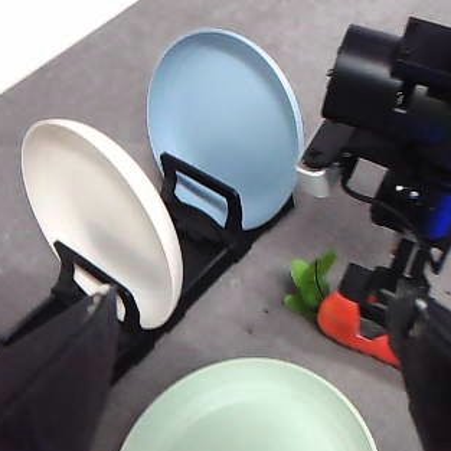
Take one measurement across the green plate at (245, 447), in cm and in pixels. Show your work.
Physical size: about 19.1 cm
Edges: (126, 438), (372, 438)
Size in the image = 372 - 126 = 246 px
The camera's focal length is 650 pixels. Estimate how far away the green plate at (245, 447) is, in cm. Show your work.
Depth = focal length * physical size / size in the image = 650 * 19.1 / 246 = 50.5 cm
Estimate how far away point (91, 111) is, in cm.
86.4
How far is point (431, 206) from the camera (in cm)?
41.0
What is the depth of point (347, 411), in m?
0.506
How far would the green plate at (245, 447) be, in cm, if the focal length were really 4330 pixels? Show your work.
Depth = focal length * physical size / size in the image = 4330 * 19.1 / 246 = 336.2 cm
